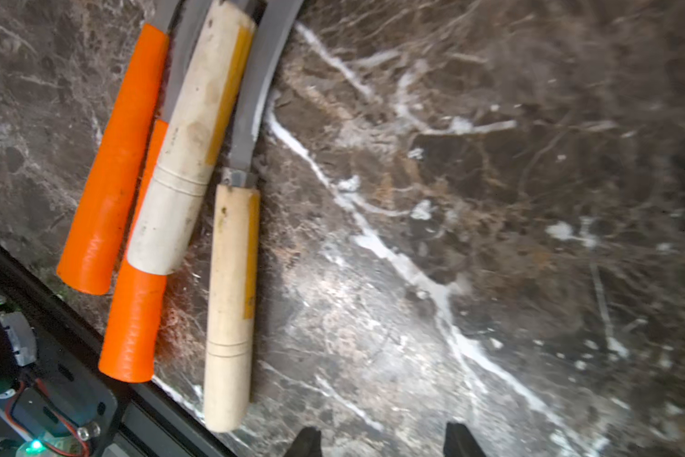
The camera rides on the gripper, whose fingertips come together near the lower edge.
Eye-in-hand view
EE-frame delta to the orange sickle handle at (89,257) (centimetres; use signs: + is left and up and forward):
(17, 1, 10)
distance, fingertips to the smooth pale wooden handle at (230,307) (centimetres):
11
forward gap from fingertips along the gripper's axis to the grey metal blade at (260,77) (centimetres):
11
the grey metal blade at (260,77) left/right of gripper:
left
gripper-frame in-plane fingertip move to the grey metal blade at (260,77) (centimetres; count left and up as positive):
(6, 10)
